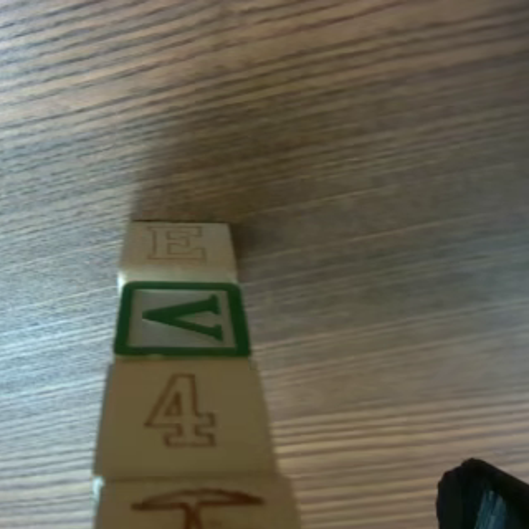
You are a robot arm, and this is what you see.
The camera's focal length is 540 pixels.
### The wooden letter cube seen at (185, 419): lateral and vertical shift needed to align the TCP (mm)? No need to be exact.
Left: 1 mm, then up: 11 mm.

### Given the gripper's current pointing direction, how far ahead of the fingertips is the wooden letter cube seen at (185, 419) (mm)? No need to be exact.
6 mm.

